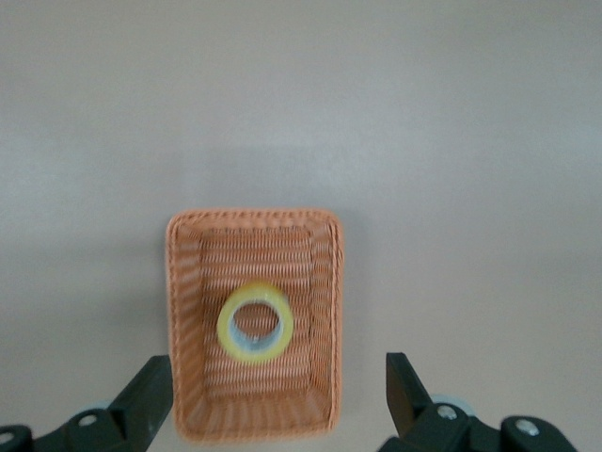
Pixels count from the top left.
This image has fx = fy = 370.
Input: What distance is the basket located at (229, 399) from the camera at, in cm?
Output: Estimated at 58.6 cm.
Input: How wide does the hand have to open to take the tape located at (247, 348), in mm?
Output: Something like 110 mm.
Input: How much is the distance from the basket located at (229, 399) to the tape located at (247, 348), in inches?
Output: Around 4.2 in.
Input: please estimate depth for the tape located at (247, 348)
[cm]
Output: 55.1 cm.
